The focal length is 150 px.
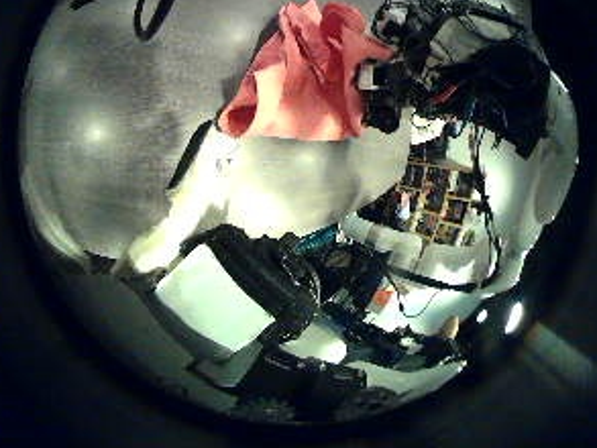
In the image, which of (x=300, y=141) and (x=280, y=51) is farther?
(x=300, y=141)

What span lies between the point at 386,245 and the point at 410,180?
213.7cm

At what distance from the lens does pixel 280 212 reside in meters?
0.306

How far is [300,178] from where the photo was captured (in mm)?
296

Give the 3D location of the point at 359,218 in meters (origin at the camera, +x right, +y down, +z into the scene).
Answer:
(0.247, -0.008, 0.633)

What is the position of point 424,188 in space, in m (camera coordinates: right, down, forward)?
(1.830, -0.308, 1.860)

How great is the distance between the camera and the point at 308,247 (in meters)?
0.592

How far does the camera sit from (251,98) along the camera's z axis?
136 mm

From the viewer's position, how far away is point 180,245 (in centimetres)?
21.5

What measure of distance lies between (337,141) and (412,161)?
7.539ft

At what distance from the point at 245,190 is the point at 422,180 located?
8.238 ft

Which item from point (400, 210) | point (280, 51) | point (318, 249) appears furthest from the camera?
point (400, 210)

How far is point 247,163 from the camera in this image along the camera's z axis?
0.707ft

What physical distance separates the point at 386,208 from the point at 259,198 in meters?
1.932

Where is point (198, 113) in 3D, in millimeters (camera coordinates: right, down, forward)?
(-130, -122, 135)

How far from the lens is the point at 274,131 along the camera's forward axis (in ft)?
0.651

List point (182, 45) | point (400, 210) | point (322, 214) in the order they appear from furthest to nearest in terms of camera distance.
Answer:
point (400, 210) → point (322, 214) → point (182, 45)

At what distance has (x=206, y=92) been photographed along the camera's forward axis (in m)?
0.124

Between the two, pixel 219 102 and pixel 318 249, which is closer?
pixel 219 102

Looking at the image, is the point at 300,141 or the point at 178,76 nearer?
the point at 178,76

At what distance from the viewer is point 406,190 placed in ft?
6.958

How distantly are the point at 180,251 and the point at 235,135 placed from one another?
0.201 m

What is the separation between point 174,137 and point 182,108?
0.122 ft
